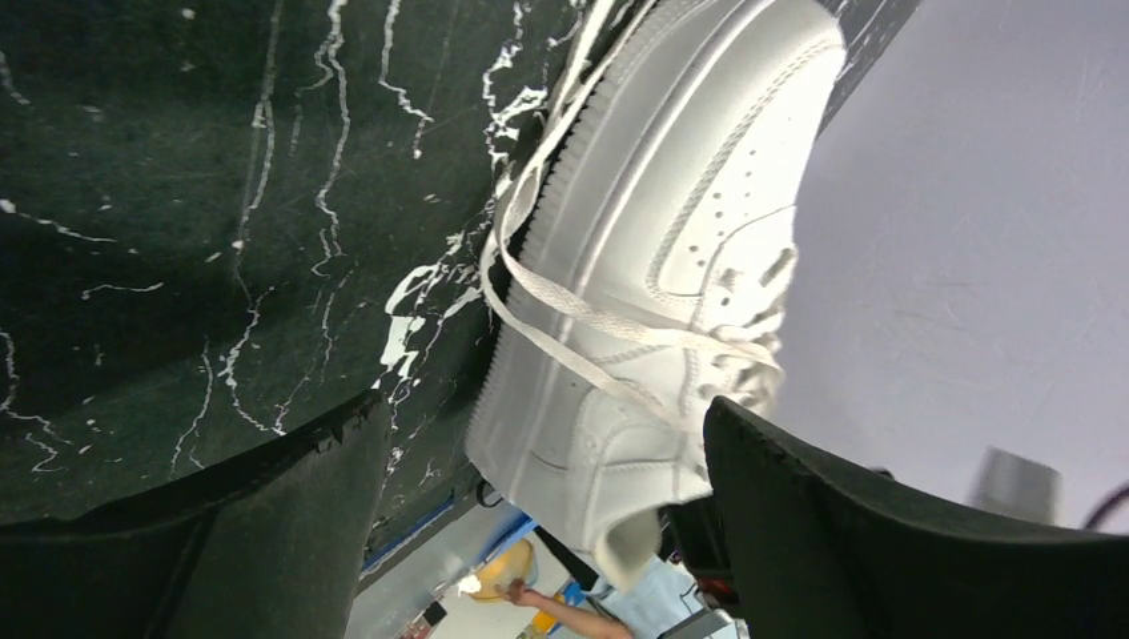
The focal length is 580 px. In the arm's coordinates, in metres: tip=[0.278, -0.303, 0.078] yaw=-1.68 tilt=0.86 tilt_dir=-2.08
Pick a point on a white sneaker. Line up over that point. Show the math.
White sneaker: pixel (641, 313)
Where the gripper would land: (392, 253)
Offset right in the image: about 0.053 m
Offset up in the image: about -0.042 m
Image right, in the arm's axes = (cos(yaw), sin(yaw)) = (cos(-1.68), sin(-1.68)) = (-0.109, -0.994)
Image up, in the arm's axes = (-sin(yaw), cos(yaw)) = (0.994, -0.109)
Move = offset right * image right + offset up * image up = 0.053 * (-0.109, -0.994) + (-0.042) * (0.994, -0.109) = (-0.048, -0.048) m
New position = tip + move = (0.278, -0.303) + (-0.048, -0.048) = (0.230, -0.351) m
Distance to move = sqrt((-0.048)^2 + (-0.048)^2) = 0.068 m
Lined up before the move (within 0.02 m)? 0.068 >= 0.02, so no
